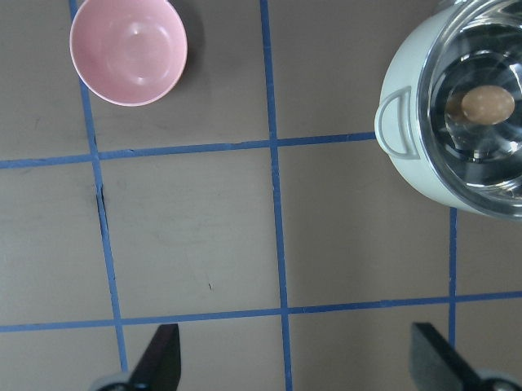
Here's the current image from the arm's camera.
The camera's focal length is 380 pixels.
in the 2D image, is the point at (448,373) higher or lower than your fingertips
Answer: lower
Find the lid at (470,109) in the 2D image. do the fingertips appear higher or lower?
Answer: lower
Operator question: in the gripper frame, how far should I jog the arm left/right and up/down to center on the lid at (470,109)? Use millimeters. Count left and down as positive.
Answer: -223, -128
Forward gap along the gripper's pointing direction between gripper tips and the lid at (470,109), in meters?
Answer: 0.28
